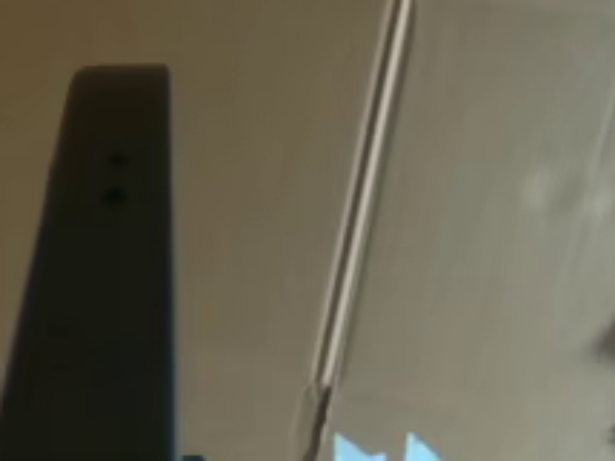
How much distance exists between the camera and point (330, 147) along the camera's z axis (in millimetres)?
873

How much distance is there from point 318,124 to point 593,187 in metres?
0.254

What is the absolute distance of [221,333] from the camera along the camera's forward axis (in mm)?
913

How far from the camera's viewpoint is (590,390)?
0.946 m

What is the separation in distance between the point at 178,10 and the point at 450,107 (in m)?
0.261

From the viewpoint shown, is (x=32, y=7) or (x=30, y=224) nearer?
(x=32, y=7)

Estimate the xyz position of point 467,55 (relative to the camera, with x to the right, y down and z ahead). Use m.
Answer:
(0.138, -0.156, 0.860)

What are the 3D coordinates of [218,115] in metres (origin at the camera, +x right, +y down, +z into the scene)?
(-0.084, -0.106, 0.859)

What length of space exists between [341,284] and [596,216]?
0.238 m

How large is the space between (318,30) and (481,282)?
281 mm

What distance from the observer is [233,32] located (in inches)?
33.12

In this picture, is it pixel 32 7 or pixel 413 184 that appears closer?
pixel 32 7

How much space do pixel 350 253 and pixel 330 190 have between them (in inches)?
2.51

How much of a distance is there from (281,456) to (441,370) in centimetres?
17.9

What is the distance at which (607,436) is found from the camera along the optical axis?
958mm

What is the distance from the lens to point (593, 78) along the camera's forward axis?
872mm

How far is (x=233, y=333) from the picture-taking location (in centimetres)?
91.3

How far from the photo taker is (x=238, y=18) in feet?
2.751

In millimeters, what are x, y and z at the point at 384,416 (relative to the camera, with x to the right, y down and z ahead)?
(70, 181, 943)

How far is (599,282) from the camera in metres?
0.920
